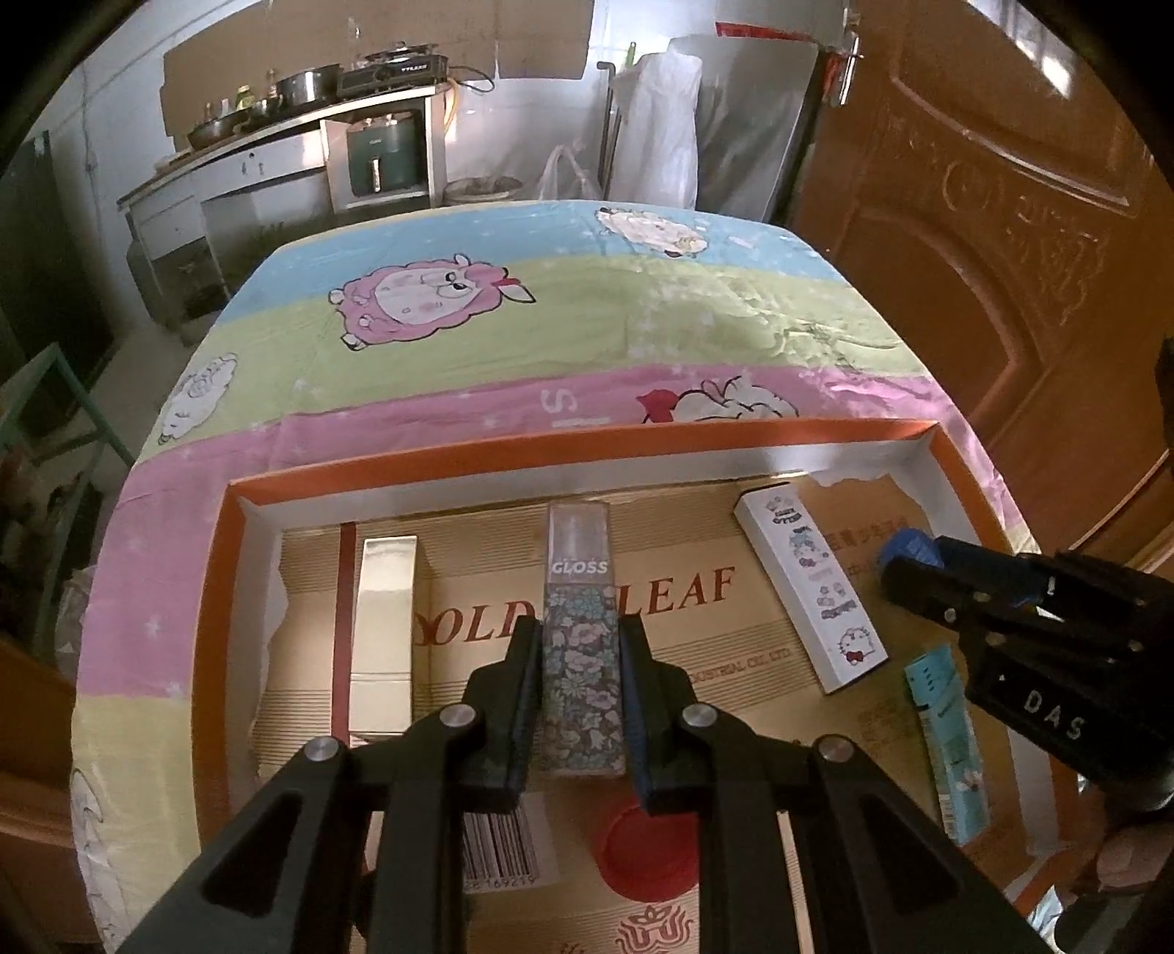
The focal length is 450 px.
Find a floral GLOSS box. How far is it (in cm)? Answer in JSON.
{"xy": [579, 638], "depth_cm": 11.1}
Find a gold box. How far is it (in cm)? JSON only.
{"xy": [386, 624], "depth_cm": 11.0}
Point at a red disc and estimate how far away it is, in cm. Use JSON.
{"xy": [646, 851], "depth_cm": 8.7}
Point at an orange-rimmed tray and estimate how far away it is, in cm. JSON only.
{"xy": [513, 452], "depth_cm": 13.7}
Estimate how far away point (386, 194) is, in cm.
108.6
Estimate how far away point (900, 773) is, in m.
0.107
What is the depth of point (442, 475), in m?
0.137
